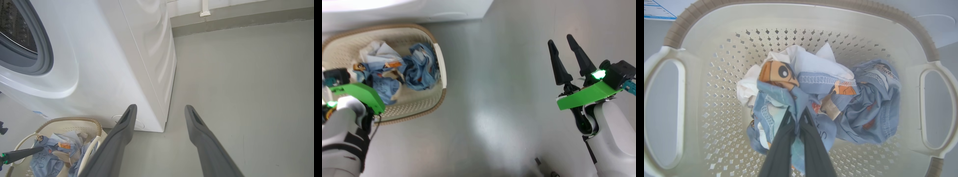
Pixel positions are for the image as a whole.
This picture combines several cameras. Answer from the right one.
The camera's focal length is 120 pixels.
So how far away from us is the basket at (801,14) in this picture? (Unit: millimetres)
about 136 millimetres

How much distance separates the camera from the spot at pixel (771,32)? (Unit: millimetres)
about 156 millimetres

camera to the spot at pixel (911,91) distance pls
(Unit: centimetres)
about 16 centimetres

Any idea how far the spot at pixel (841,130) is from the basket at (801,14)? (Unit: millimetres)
about 157 millimetres

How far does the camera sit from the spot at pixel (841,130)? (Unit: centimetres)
about 17 centimetres

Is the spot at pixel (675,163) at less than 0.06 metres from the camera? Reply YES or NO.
NO

